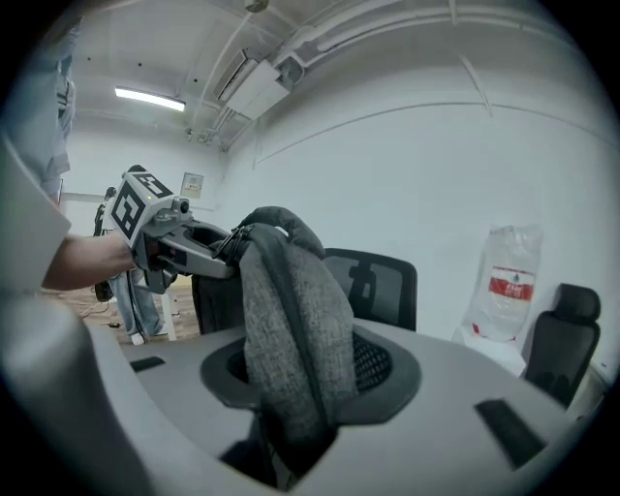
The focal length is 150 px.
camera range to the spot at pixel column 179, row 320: 120.4 centimeters.
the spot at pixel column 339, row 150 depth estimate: 98.5 centimeters.
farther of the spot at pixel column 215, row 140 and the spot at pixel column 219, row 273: The spot at pixel column 215, row 140.
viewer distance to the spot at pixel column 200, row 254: 14.1 centimeters.
